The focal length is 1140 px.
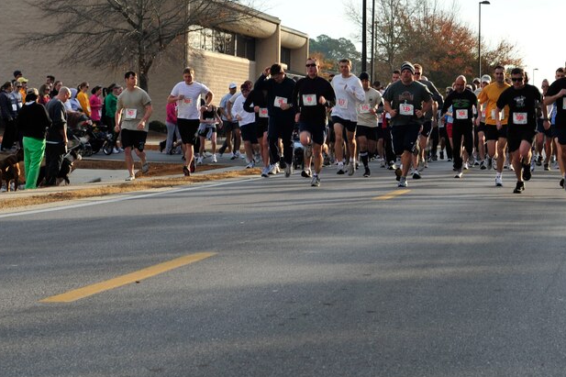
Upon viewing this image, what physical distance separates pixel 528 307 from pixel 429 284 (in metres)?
0.91

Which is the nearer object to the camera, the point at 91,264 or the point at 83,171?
the point at 91,264

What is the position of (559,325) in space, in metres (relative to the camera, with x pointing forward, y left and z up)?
(6.54, -1.58, -0.78)

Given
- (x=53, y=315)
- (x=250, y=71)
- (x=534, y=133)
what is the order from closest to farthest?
(x=53, y=315)
(x=534, y=133)
(x=250, y=71)

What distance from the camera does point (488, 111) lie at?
2040cm

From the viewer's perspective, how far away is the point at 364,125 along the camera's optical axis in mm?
22628

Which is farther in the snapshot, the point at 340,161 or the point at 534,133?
the point at 340,161

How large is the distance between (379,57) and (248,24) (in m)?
19.8

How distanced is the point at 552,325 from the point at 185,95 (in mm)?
14246

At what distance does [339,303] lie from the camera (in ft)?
22.9

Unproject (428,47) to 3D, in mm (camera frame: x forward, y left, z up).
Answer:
(70872, -9066, 8787)

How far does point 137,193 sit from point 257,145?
12.3 meters

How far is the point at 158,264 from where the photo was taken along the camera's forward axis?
8519mm

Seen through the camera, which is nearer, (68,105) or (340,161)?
(340,161)

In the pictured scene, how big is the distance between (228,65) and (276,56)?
7.39 meters

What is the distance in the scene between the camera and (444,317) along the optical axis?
6615 millimetres

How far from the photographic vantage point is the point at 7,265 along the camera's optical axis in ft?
27.9

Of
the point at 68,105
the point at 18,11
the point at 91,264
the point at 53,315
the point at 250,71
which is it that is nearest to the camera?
the point at 53,315

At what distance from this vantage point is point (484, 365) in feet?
17.9

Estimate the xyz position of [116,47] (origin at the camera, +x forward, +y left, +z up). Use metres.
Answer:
(42.50, 6.24, 5.31)

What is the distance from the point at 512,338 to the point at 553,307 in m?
1.07

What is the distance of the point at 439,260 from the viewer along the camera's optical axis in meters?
9.04

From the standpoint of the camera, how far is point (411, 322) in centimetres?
644
